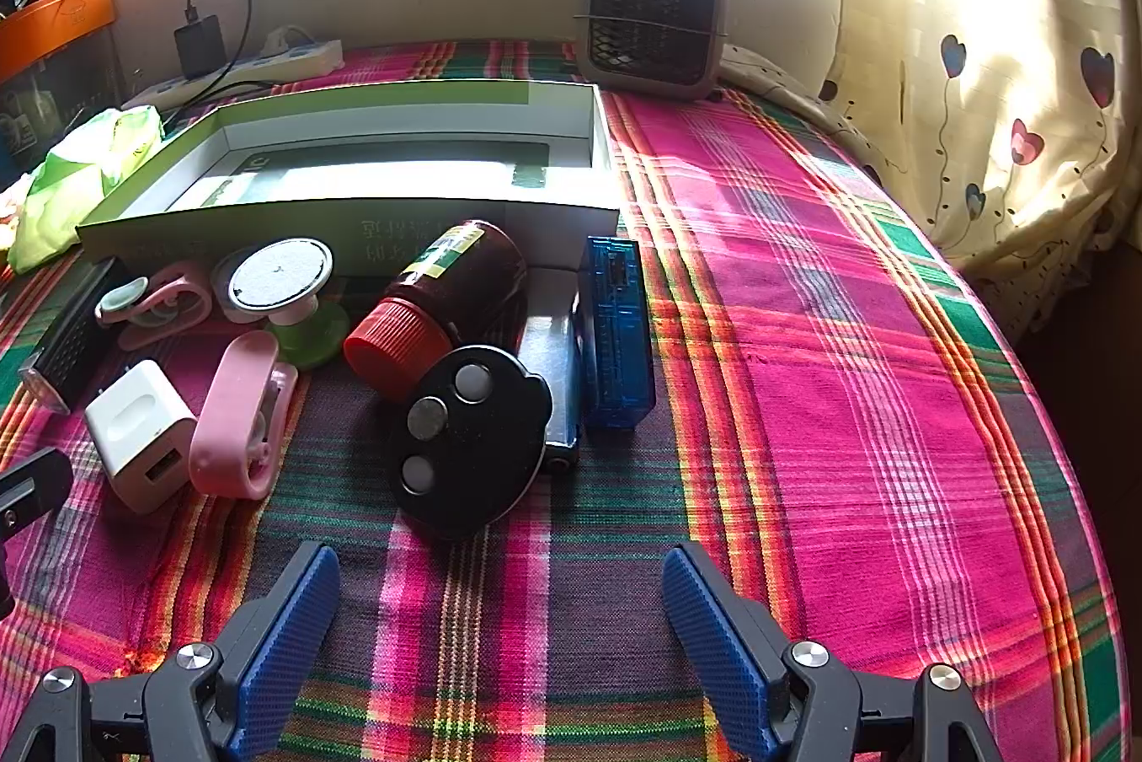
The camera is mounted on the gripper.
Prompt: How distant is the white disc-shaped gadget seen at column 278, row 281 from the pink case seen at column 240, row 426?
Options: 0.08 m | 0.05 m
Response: 0.05 m

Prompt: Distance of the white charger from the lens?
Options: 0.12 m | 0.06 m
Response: 0.12 m

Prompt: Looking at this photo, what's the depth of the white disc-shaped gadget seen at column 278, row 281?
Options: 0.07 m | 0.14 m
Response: 0.14 m

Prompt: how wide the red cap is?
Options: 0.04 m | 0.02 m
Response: 0.02 m

